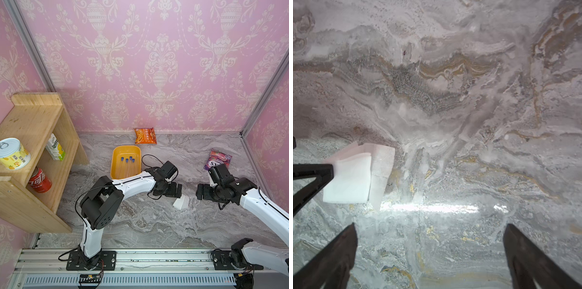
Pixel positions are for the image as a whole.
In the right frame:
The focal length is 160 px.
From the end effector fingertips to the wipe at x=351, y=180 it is 120 mm.
